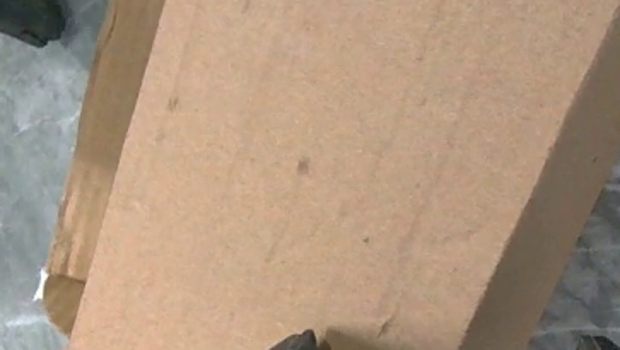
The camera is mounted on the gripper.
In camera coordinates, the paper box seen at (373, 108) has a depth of 14.0 centimeters.
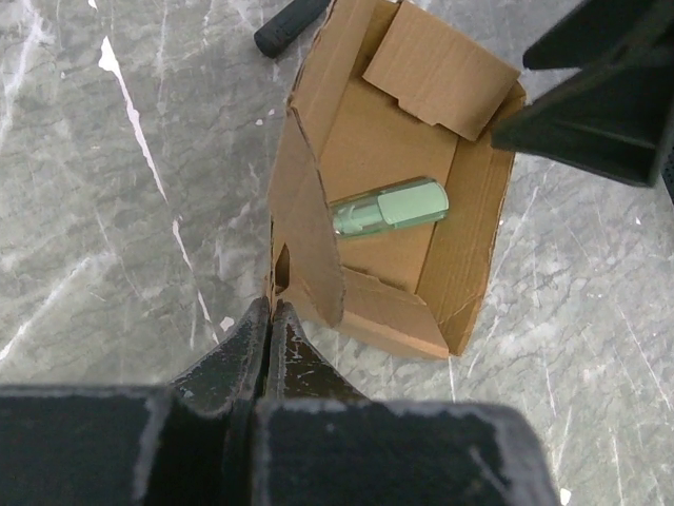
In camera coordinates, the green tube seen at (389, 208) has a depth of 27.8 centimeters.
